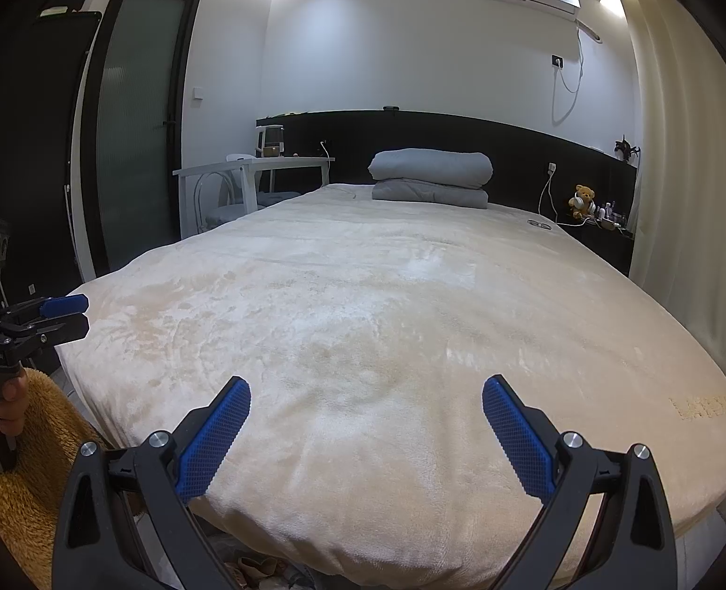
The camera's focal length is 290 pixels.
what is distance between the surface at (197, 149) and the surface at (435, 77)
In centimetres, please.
Around 168.7 centimetres.

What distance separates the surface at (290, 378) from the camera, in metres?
0.295 metres or so.

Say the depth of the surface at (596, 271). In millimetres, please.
The camera is 692 millimetres from the surface at (596, 271).

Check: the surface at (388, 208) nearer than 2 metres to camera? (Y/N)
Y.

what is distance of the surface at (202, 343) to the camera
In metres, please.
The depth is 0.335 metres.

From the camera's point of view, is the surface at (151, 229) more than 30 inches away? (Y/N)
Y.

